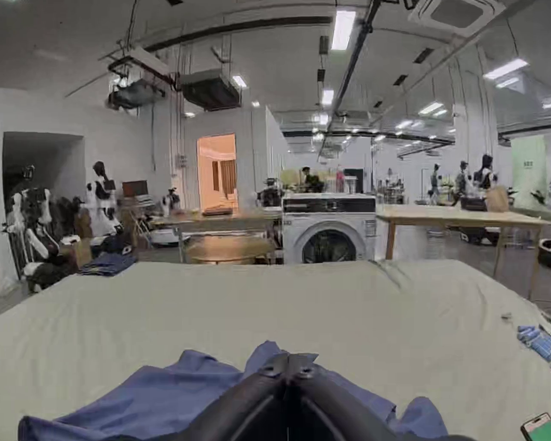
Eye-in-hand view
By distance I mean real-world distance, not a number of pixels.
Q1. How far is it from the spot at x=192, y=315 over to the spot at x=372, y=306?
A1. About 1.8 feet.

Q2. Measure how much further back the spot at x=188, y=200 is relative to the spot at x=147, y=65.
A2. About 10.1 feet.

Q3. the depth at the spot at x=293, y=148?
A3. About 29.0 feet.

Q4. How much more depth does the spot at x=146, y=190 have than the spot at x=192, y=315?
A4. About 16.0 feet.

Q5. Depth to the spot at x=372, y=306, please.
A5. About 2.1 feet.

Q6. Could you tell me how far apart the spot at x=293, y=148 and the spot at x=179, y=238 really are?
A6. About 24.9 feet.

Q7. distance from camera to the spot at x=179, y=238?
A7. About 6.4 feet.

